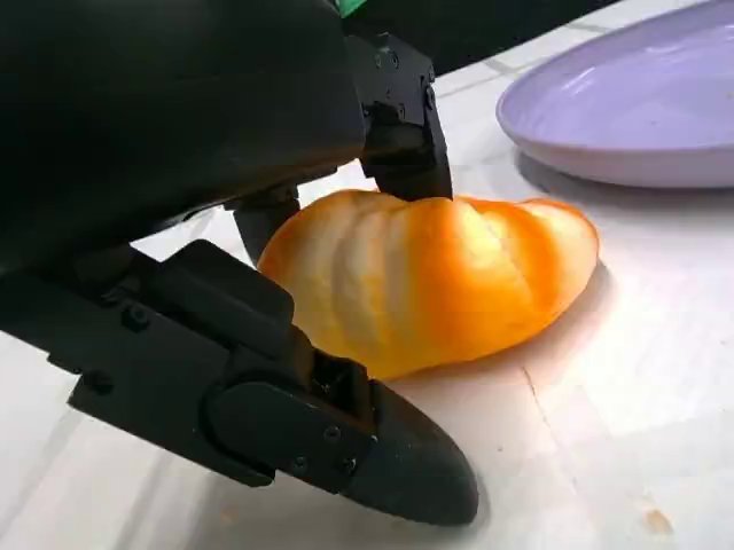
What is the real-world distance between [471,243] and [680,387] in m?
0.062

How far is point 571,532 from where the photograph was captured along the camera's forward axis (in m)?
0.092

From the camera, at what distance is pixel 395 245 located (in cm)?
12.4

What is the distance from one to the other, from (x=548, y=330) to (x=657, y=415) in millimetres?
40

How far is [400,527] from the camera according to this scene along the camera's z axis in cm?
10.6

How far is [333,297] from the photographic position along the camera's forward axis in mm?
127

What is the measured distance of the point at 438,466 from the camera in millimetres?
89

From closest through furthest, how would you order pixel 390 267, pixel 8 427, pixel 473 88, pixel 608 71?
pixel 390 267, pixel 8 427, pixel 608 71, pixel 473 88

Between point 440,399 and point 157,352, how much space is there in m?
0.085

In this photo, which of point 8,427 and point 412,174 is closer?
point 412,174

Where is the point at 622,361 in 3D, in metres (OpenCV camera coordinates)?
(0.067, 0.023, 0.121)

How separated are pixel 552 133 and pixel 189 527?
0.239m

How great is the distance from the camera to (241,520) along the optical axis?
0.407 feet

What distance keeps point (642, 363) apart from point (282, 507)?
104 mm

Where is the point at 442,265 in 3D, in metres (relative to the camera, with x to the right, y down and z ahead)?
(0.018, -0.003, 0.120)

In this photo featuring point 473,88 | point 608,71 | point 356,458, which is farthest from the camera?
point 473,88

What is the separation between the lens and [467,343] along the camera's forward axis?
12.4cm

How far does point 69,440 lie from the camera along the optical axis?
7.29 inches

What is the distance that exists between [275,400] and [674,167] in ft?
0.499

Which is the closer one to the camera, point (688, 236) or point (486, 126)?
point (688, 236)

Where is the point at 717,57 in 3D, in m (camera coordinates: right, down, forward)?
(0.188, -0.120, 0.244)

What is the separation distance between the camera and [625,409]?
109 mm

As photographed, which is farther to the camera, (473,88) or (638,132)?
(473,88)
